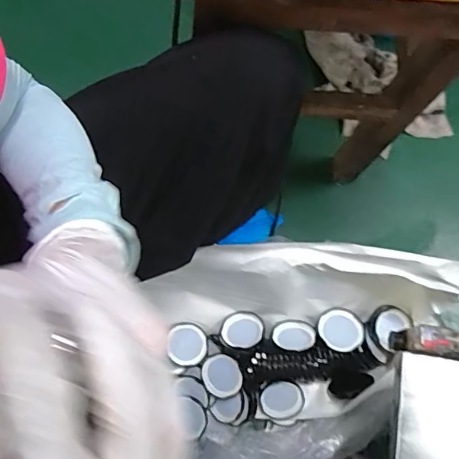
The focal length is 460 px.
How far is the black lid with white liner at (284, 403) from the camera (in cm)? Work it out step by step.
Opposite edges: (259, 400), (304, 400)
Actual span ~ 6.7 cm
Apparent span = 304 - 259 = 45 px
Depth = focal length * actual span / apparent span = 460 * 6.7 / 45 = 68.5 cm
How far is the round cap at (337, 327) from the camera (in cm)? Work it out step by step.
Opposite edges: (317, 330), (364, 330)
Actual span ~ 7.1 cm
Apparent span = 364 - 317 = 47 px
Depth = focal length * actual span / apparent span = 460 * 7.1 / 47 = 69.5 cm
